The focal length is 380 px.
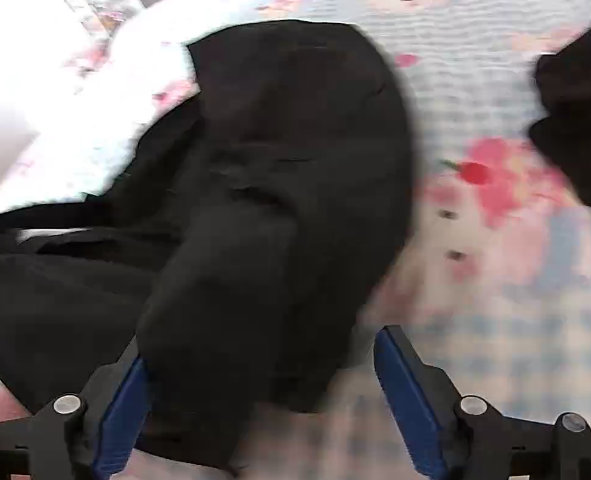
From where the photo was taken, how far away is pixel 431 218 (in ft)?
0.746

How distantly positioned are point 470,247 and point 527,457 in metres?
0.154

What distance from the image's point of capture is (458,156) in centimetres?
24.9

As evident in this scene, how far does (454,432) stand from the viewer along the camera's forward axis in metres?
0.074

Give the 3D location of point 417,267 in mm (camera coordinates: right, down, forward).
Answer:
(71, 16, 211)

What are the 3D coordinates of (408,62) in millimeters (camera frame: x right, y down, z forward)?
(118, -180, 344)

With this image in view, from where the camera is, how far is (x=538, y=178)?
212 millimetres

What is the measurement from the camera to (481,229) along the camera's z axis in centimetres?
20.8

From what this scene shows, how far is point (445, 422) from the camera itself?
3.03 inches

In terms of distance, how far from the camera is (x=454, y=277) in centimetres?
19.7

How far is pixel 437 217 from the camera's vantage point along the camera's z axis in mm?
226

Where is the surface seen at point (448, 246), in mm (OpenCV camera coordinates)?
(91, 4, 211)

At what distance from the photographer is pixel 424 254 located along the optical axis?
0.214 m
